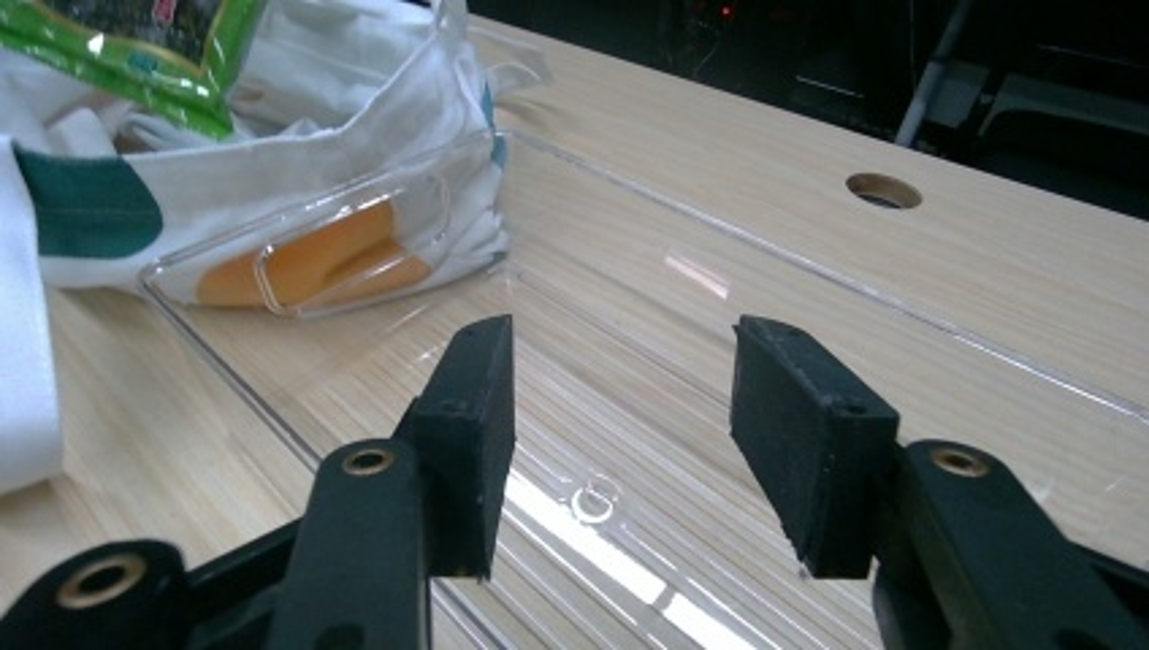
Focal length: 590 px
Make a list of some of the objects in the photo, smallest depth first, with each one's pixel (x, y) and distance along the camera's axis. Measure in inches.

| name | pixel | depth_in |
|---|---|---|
| clear plastic tray | [632, 515] | 8.3 |
| white fabric bag | [361, 161] | 8.7 |
| green snack package | [180, 60] | 10.1 |

